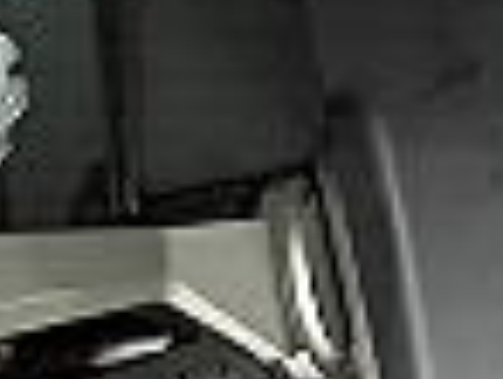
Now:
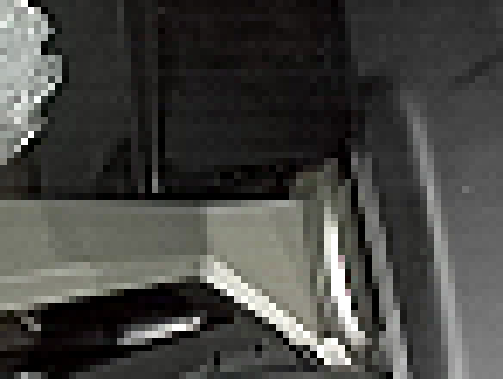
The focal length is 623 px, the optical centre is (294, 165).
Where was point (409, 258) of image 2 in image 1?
[379, 270]
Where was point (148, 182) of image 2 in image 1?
[122, 202]
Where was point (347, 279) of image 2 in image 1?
[314, 292]
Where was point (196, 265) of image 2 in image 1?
[156, 288]
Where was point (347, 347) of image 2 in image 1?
[318, 362]
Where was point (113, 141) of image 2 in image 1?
[87, 162]
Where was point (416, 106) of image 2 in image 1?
[381, 120]
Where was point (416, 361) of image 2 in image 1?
[389, 373]
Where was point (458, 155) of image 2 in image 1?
[423, 167]
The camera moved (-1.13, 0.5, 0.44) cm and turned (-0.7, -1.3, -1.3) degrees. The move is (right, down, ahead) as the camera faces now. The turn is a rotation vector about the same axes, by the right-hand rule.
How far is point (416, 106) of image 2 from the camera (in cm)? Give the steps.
Same point in image 1: (381, 120)
Lens distortion: small
With the camera's turn undone = (381, 120) rotated by (0.7, 1.3, 1.3) degrees = (397, 114)
Disparity in x = 397 - 416 = -19 px
Pixels from centre = 397 - 294 = 103 px
Depth = (focal length * move right - pixels from centre * move ahead) / disparity = (623 * (-1.13) - 103 * 0.44) / (-19) = (-703.99 - 45.32) / (-19) = -749.31 / (-19) = 39.4 cm
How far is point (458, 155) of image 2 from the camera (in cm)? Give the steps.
Same point in image 1: (423, 167)
Lens distortion: small
With the camera's turn undone = (423, 167) rotated by (0.7, 1.3, 1.3) degrees = (438, 162)
Disparity in x = 438 - 458 = -20 px
Pixels from centre = 438 - 294 = 144 px
Depth = (focal length * move right - pixels from centre * move ahead) / disparity = (623 * (-1.13) - 144 * 0.44) / (-20) = (-703.99 - 63.36) / (-20) = -767.35 / (-20) = 38.4 cm
